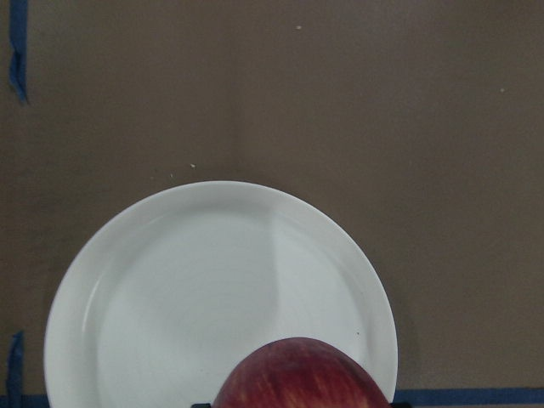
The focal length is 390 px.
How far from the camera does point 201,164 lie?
9.45 inches

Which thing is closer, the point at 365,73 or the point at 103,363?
the point at 103,363

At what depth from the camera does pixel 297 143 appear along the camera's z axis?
0.243 m

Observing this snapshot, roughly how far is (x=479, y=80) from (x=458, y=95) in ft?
0.057

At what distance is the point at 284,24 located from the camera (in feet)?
0.809

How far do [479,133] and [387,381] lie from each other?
0.527 ft

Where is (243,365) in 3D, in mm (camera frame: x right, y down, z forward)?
(-12, 65, 160)

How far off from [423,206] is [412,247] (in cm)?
2.6

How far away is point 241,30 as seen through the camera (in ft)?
0.804

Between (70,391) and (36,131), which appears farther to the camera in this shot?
(36,131)

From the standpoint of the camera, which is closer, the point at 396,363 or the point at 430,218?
the point at 396,363

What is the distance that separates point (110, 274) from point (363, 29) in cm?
21.3

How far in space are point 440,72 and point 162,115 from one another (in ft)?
0.576

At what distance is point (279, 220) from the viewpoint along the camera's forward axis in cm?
23.0

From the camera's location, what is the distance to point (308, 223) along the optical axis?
0.228m

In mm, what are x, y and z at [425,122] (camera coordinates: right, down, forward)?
(96, -52, 247)

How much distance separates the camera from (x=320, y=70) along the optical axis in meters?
0.246

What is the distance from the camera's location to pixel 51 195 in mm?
237

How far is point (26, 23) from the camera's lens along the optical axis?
241mm

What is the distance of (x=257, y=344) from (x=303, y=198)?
3.55 inches

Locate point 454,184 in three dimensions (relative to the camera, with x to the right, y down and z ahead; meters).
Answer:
(0.113, -0.013, 0.245)
